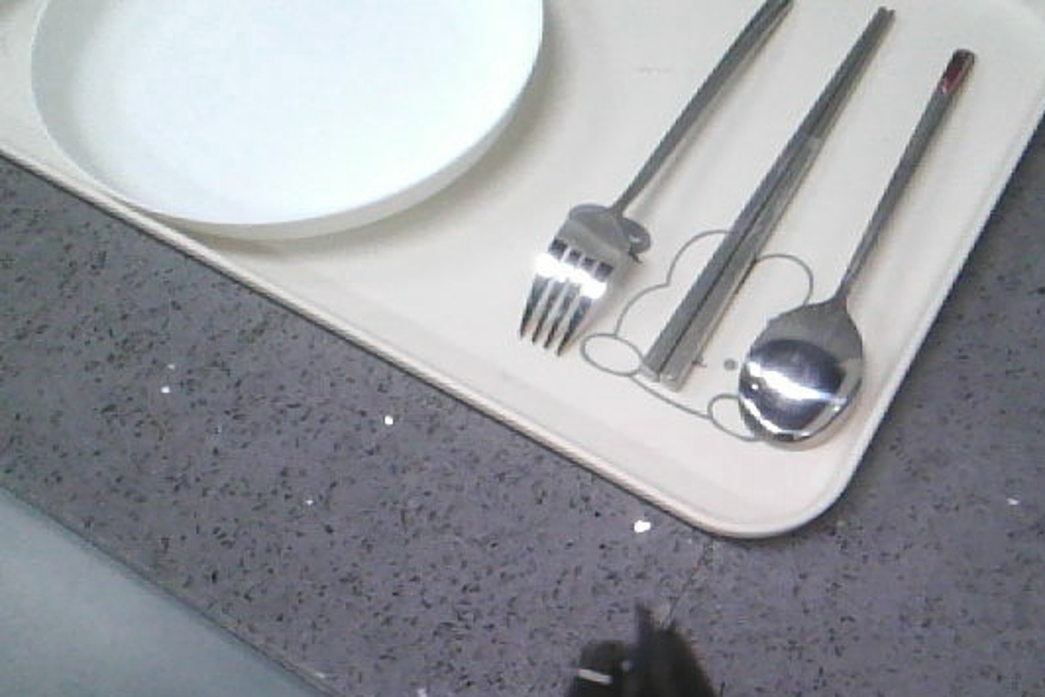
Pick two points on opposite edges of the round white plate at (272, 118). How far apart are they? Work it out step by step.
True size: about 16.3 cm
Edges: (44, 118), (505, 118)
Size in the image = 505 - 44 = 461 px
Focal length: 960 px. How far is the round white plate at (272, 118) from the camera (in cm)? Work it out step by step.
Distance = focal length * true size / size in the image = 960 * 16.3 / 461 = 33.9 cm
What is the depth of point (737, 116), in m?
0.36
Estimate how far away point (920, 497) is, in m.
0.30
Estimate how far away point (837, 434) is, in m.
0.30
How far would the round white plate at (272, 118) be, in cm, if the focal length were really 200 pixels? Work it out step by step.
Distance = focal length * true size / size in the image = 200 * 16.3 / 461 = 7.1 cm
